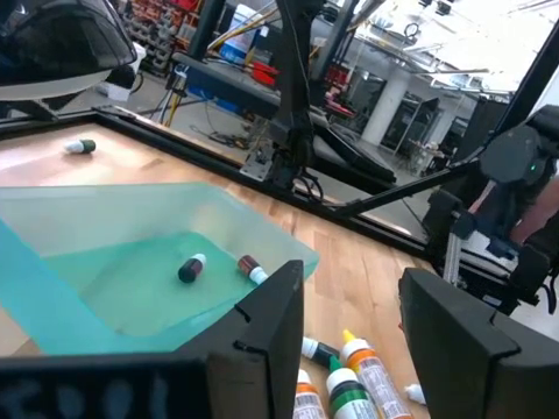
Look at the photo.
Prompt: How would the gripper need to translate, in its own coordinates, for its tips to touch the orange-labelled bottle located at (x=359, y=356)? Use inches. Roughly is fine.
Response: right by 1 in, down by 7 in and forward by 7 in

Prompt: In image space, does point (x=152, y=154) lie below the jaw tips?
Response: no

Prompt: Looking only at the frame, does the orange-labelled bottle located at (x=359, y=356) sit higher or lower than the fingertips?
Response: lower

